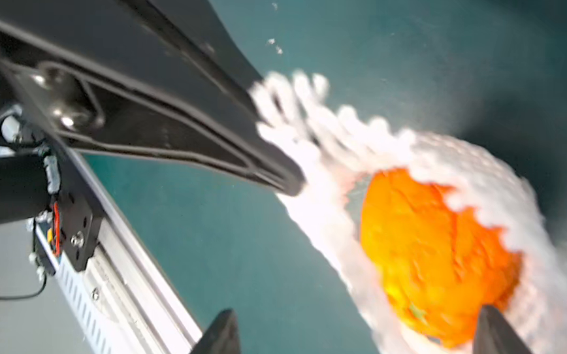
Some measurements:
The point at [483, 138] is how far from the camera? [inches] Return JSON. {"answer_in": 7.4}
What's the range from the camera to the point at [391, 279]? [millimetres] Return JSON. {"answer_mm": 142}
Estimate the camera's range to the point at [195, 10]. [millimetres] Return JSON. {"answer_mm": 103}
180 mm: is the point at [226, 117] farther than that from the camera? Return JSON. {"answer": false}
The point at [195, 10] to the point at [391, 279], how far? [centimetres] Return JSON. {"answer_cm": 9.4}
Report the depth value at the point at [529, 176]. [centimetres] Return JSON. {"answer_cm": 17.6}
